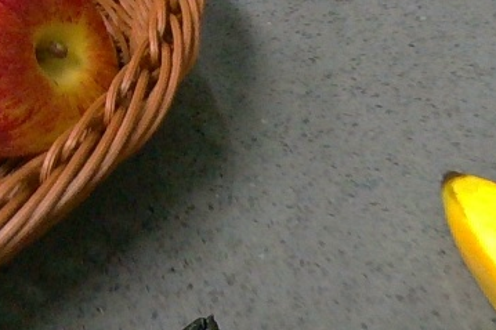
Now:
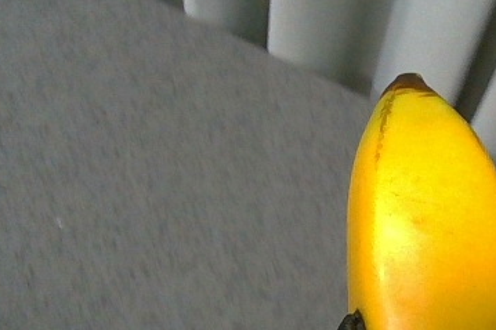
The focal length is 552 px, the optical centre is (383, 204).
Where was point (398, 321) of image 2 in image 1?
moved
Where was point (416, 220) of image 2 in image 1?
moved
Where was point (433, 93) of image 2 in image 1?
moved
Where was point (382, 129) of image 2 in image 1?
moved
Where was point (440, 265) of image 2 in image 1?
moved
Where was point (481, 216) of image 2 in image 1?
moved
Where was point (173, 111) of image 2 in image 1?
out of view
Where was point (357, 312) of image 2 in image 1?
on the gripper
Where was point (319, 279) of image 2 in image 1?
out of view
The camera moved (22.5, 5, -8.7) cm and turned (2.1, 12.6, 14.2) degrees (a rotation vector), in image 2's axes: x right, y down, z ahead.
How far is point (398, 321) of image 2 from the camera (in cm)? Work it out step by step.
In image 1: it moved, so can't triangulate
Depth ≈ 8.8 cm
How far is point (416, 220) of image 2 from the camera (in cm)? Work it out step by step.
In image 1: it moved, so can't triangulate
Depth ≈ 9.5 cm
